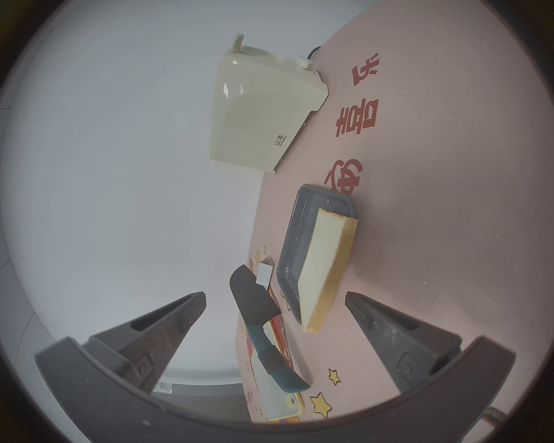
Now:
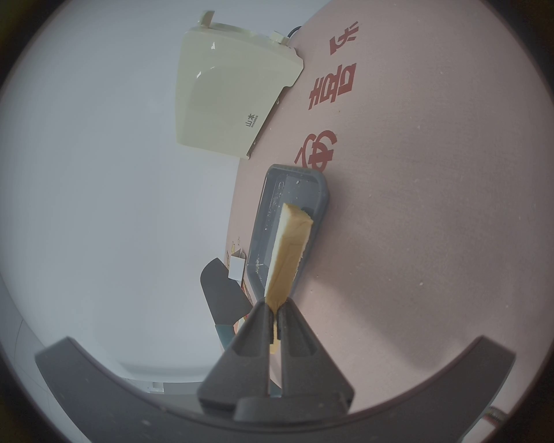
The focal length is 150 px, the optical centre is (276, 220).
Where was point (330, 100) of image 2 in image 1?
[355, 132]
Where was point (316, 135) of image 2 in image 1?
[344, 162]
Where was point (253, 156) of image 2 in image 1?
[280, 171]
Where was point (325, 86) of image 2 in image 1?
[351, 118]
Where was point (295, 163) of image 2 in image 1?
[325, 184]
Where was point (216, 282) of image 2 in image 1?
[245, 286]
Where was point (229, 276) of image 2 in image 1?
[257, 281]
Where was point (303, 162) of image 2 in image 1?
[333, 184]
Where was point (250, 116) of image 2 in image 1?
[279, 136]
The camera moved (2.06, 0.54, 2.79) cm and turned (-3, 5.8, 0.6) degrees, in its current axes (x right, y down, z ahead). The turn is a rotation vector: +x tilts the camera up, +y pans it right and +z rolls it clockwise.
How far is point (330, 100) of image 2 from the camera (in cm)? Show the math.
Same point in image 1: (355, 132)
Lens distortion: too large to triangulate
Estimated depth: about 10.5 cm
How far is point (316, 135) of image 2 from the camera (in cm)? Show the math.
Same point in image 1: (344, 162)
Lens distortion: too large to triangulate
Estimated depth: about 12.1 cm
